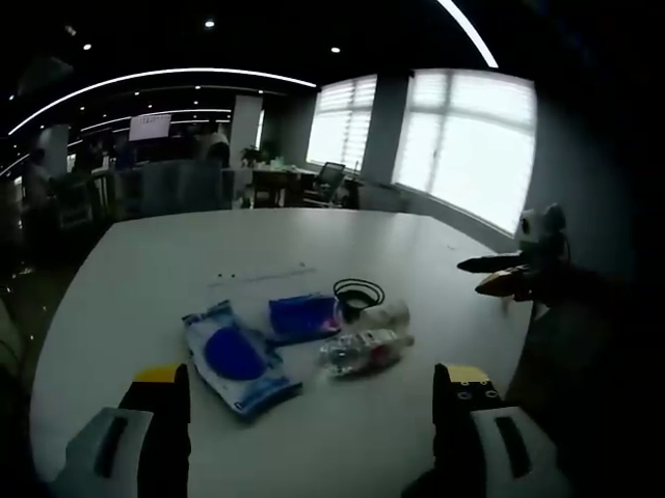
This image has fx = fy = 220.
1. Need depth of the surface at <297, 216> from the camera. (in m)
0.939 metres.
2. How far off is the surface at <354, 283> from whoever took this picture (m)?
0.544 metres.
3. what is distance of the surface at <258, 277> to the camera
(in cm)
52.0 centimetres.
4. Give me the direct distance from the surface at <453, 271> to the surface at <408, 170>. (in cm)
220.3 centimetres.
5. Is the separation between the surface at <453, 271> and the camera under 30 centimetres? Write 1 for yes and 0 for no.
0
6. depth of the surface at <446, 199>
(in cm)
206.2 centimetres.
